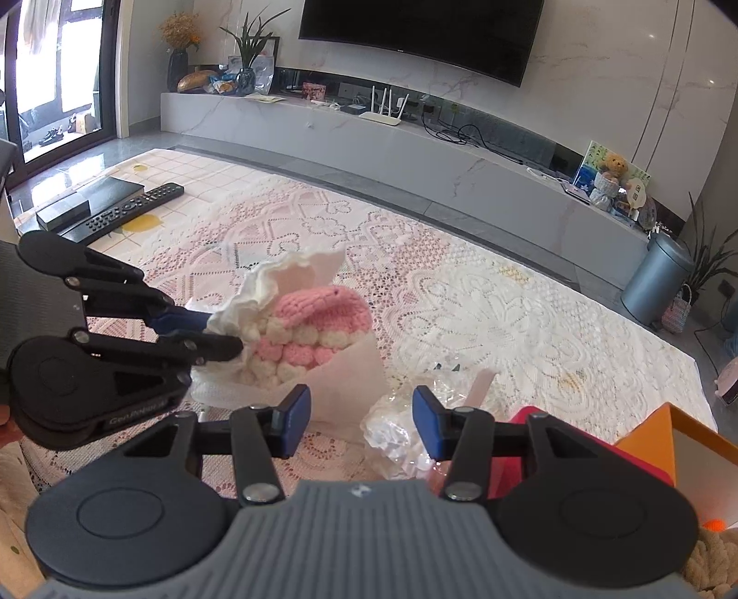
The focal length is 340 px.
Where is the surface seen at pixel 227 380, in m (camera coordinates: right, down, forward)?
(-0.085, 0.041, 0.197)

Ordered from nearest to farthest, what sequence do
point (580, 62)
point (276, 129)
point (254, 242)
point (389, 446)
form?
point (389, 446) → point (254, 242) → point (580, 62) → point (276, 129)

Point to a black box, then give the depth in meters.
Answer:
(83, 203), 0.375 meters

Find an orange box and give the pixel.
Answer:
[683,443]

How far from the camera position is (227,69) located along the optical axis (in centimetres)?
174.3

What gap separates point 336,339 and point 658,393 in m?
0.445

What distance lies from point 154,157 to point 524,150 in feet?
5.588

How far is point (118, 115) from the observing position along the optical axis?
5.716ft

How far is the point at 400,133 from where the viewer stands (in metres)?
1.507

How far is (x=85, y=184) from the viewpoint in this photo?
0.457 m

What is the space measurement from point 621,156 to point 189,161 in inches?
73.94

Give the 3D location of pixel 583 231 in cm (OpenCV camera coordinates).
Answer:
(104.8, -39.6, 140.8)

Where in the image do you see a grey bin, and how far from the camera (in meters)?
[655,286], 1.180 meters

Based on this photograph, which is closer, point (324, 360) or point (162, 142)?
point (324, 360)

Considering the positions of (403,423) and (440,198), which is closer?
(403,423)

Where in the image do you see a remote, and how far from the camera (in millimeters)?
(134, 208), 410 millimeters

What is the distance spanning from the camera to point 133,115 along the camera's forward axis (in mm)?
1842

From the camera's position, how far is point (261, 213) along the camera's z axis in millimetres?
460

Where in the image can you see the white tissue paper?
[240,304]

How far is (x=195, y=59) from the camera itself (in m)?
1.781

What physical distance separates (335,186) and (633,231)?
151.5 centimetres

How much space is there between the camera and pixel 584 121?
4.233ft
